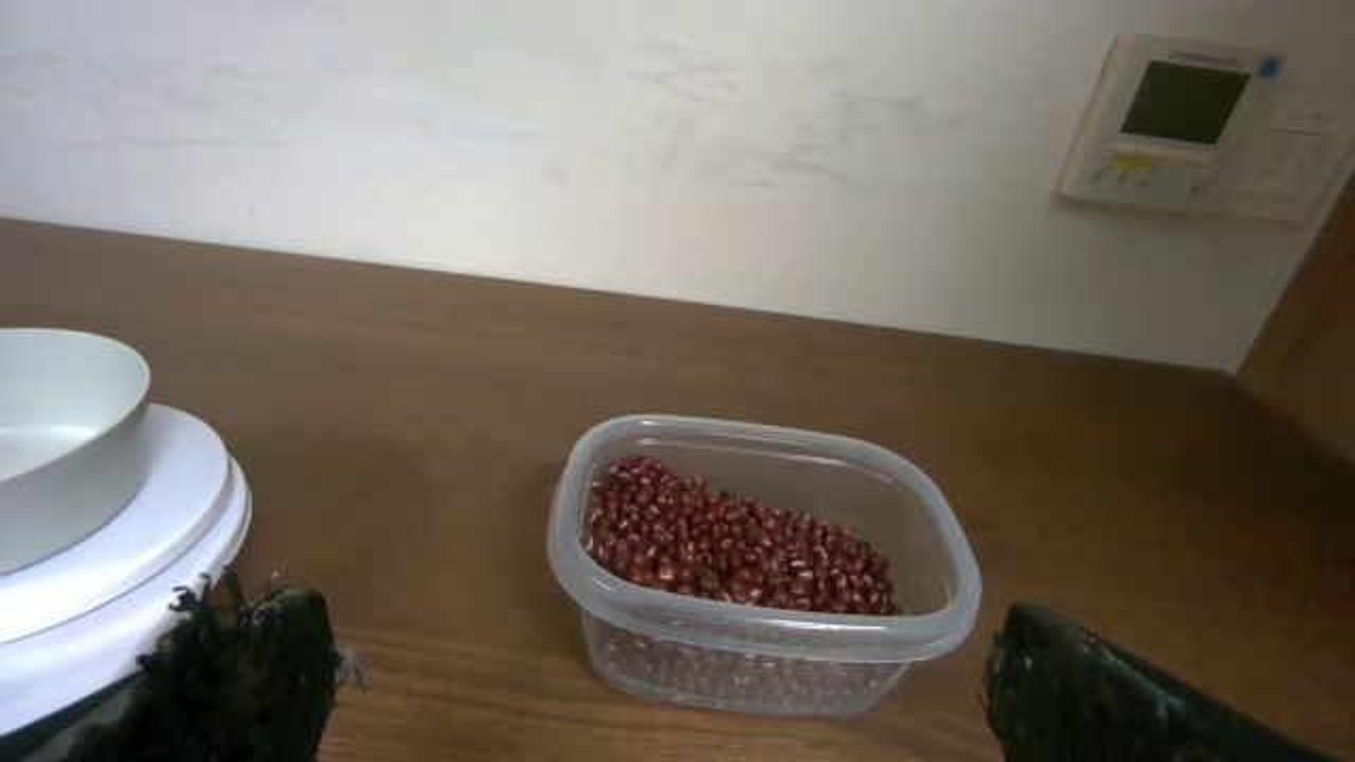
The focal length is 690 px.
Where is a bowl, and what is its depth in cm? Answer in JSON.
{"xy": [73, 373], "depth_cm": 29.4}
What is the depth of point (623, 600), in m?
0.22
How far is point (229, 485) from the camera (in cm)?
29.9
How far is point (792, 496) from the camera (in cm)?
32.7
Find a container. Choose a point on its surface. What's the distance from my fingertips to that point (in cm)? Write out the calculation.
Where the fingertips would meet: at (670, 631), depth: about 9.5 cm
Container: at (693, 652), depth: about 24.0 cm
Ahead = object depth - fingertip depth = 24.0 - 9.5 = 14.5 cm
Right of the fingertips: about 0.8 cm
Down from the fingertips: about 6.1 cm
Straight-line distance = sqrt(ahead^2 + right^2 + down^2) = sqrt(14.5^2 + 0.8^2 + 6.1^2) = 15.8 cm
